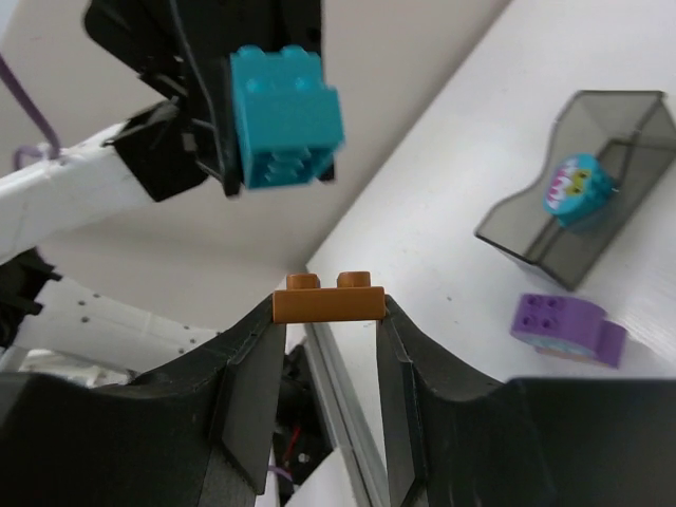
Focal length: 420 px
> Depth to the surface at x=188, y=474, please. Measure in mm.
About 64 millimeters
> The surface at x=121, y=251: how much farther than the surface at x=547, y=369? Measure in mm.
About 362 millimeters
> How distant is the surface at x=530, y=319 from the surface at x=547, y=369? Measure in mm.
About 66 millimeters
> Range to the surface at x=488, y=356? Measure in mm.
About 386 millimeters
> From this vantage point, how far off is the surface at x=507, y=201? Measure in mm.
About 385 millimeters
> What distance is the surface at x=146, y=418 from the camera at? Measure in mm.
About 47 millimeters
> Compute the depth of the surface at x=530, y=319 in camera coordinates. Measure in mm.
About 301 millimeters
